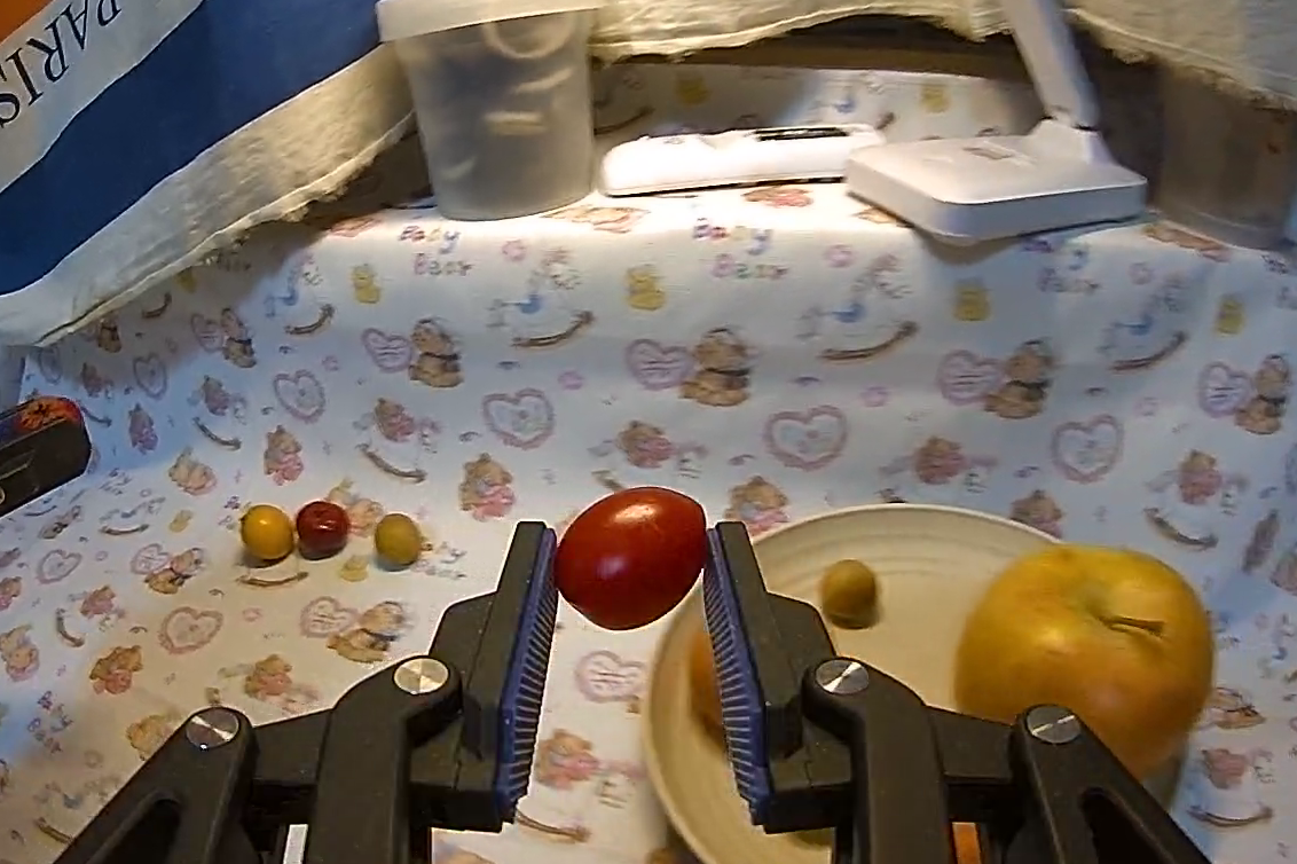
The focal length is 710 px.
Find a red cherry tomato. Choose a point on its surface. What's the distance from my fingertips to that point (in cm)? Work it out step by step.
Where the fingertips would meet: at (636, 554), depth: about 12.9 cm
Red cherry tomato: at (630, 557), depth: about 11.1 cm
Ahead = object depth - fingertip depth = 11.1 - 12.9 = -1.8 cm
Right of the fingertips: about -0.1 cm
Down from the fingertips: about -0.5 cm
Total distance = sqrt(ahead^2 + right^2 + down^2) = sqrt((-1.8)^2 + (-0.1)^2 + (-0.5)^2) = 1.9 cm
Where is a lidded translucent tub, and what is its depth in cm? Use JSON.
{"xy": [500, 92], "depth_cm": 27.7}
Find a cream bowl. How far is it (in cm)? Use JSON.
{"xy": [927, 539], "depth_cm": 27.7}
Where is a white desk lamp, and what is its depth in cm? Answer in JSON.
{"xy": [996, 178], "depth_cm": 24.1}
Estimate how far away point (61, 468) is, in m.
0.159
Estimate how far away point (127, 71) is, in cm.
26.2
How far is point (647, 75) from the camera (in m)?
0.365
